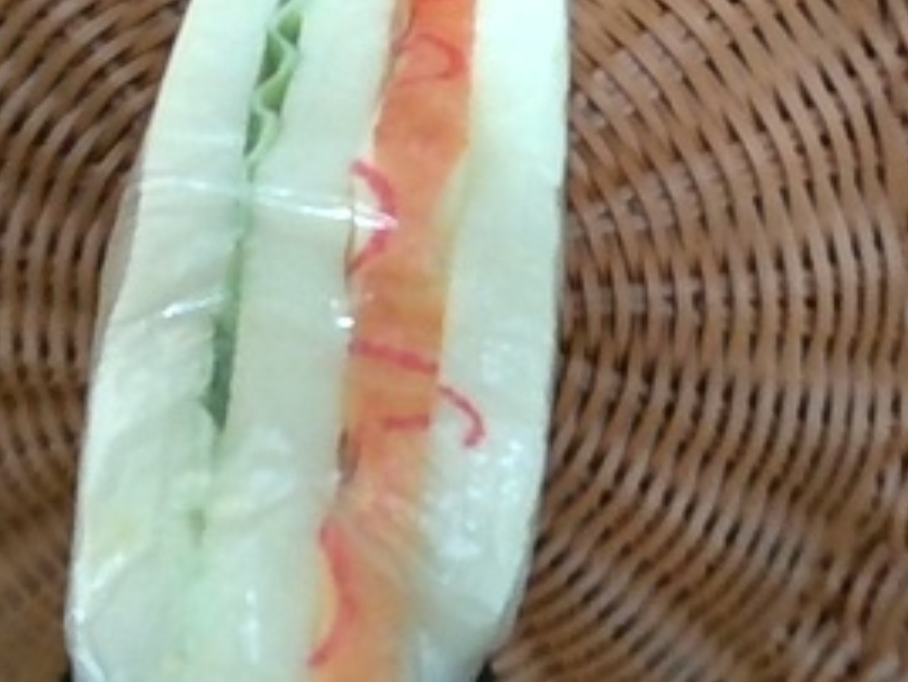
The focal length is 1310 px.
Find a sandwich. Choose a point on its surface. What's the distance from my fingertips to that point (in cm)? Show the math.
Where the fingertips would meet: at (300, 643), depth ≈ 16.3 cm
Sandwich: at (339, 376), depth ≈ 14.6 cm
Forward = object depth - fingertip depth = 14.6 - 16.3 = -1.7 cm
Right of the fingertips ≈ 0.6 cm
Down from the fingertips ≈ -3.5 cm
Straight-line distance = √(forward² + right² + down²) = √((-1.7)² + 0.6² + (-3.5)²) = 3.9 cm
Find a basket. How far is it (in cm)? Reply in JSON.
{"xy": [892, 241], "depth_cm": 23.1}
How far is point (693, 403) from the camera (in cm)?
24.1
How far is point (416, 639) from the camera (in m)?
0.134
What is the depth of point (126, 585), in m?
0.135
